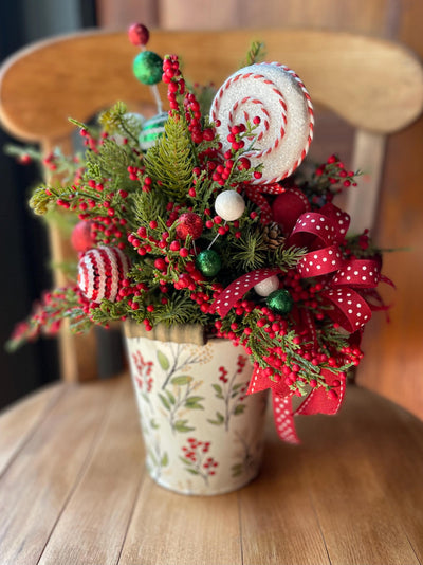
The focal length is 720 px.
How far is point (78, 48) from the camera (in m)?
0.896
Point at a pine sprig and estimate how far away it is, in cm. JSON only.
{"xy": [172, 160], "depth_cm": 61.5}
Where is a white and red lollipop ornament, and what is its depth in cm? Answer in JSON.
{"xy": [273, 113], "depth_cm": 62.5}
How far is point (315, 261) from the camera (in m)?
0.626
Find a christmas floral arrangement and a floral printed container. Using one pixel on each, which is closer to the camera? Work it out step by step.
Christmas floral arrangement: at (219, 231), depth ≈ 61.3 cm
Floral printed container: at (198, 414), depth ≈ 69.9 cm
Compare the depths: 61.3 < 69.9
Closer to the camera: christmas floral arrangement
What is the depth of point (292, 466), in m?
0.770
